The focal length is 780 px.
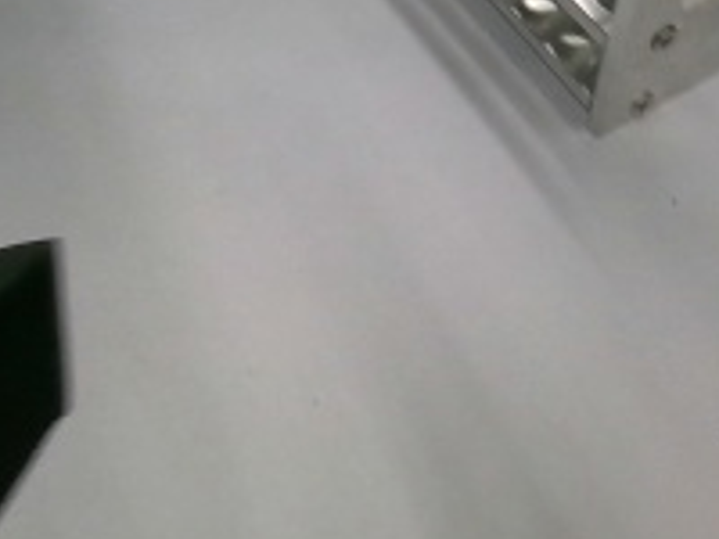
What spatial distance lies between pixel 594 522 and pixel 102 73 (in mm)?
231

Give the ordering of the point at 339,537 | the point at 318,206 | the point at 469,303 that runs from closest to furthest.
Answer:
the point at 339,537, the point at 469,303, the point at 318,206

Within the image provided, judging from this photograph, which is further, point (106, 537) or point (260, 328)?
point (260, 328)

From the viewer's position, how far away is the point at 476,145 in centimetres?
26.3

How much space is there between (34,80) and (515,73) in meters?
0.186

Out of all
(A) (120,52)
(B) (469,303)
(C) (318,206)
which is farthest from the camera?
(A) (120,52)

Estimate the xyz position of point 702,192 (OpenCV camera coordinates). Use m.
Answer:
(0.106, -0.024, 0.246)

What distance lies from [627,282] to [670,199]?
3.2 cm

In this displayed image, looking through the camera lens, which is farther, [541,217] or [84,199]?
[84,199]

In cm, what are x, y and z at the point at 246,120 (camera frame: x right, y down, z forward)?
(-4.1, -5.4, 27.9)

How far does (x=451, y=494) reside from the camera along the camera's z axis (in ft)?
0.711

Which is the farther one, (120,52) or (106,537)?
(120,52)

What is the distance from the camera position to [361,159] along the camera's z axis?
0.873 feet

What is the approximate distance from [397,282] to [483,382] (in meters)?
0.041

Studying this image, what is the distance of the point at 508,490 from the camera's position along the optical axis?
0.707 feet

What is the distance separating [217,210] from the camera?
264mm

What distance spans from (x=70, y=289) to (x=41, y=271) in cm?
18.3

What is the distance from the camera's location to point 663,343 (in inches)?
8.96

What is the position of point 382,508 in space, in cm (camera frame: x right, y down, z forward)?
(0.6, 6.4, 21.7)

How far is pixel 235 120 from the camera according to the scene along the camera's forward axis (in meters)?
0.279

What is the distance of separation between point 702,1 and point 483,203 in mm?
86

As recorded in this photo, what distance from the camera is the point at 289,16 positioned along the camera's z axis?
0.297m

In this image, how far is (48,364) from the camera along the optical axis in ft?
0.289
